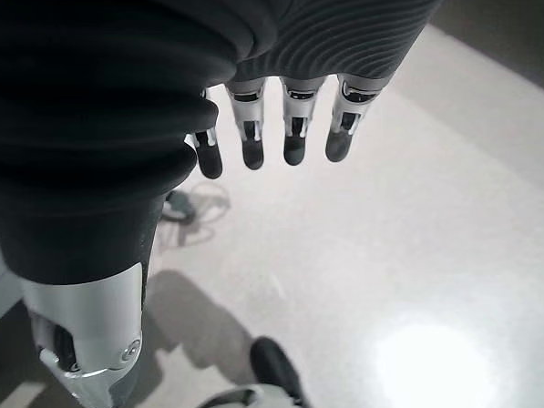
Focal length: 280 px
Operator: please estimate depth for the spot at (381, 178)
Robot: 578 mm
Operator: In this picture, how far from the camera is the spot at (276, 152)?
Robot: 646 mm
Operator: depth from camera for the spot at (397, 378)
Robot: 494 mm
